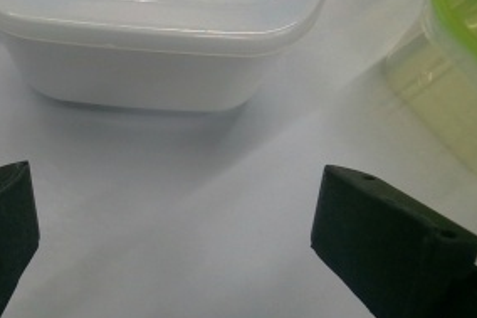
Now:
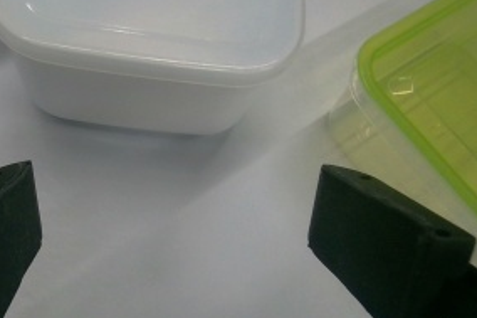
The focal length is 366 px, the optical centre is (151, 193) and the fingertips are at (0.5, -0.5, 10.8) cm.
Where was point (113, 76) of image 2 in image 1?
[111, 51]
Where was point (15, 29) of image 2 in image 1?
[0, 4]
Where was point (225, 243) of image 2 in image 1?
[238, 228]
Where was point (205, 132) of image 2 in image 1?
[218, 108]
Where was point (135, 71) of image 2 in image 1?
[134, 44]
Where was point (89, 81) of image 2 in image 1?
[86, 58]
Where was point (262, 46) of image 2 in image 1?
[279, 5]
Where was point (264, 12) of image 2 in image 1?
out of view
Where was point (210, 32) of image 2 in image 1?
out of view
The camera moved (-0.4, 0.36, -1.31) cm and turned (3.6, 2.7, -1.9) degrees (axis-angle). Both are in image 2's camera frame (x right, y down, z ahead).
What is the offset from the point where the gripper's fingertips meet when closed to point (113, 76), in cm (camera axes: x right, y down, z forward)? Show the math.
In image 1: (111, 51)
Lens distortion: small
Without the rotation = (111, 51) rotated by (-3.6, -2.7, 1.9) degrees = (99, 75)
Parallax in x = 99 - 113 = -14 px
Pixels from centre = 99 - 151 = -52 px
Depth = (focal length * move right - pixels from centre * move ahead) / parallax = (366 * (-0.4) - (-52) * (-1.31)) / (-14) = (-146.4 - 68.12) / (-14) = -214.52 / (-14) = 15.3 cm
Right of the camera = (x - centre x) * depth / focal length = (113 - 151) * 15.3 / 366 = -1.6 cm
Down from the camera = (y - centre y) * depth / focal length = (76 - 193) * 15.3 / 366 = -4.9 cm
From the fingertips = (right, down, depth) - fingertips = (-1.6, -4.9, 15.3) - (0.5, -0.5, 10.8) = (-2.1, -4.4, 4.5) cm
If I closed now, would that point be between the fingertips? no
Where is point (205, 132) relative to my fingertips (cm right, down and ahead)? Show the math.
In image 1: (218, 108)
Lens distortion: small
Without the rotation = (218, 108) rotated by (-3.6, -2.7, 1.9) degrees = (202, 134)
Parallax in x = 202 - 205 = -3 px, too small to triangulate
Depth by eye ≈ 18.4 cm
Right of the camera = (x - centre x) * depth / focal length = (205 - 151) * 18.4 / 366 = 2.7 cm
Down from the camera = (y - centre y) * depth / focal length = (132 - 193) * 18.4 / 366 = -3.1 cm
From the fingertips = (right, down, depth) - fingertips = (2.7, -3.1, 18.4) - (0.5, -0.5, 10.8) = (2.2, -2.6, 7.6) cm
If I closed now, would that point be between the fingertips? no
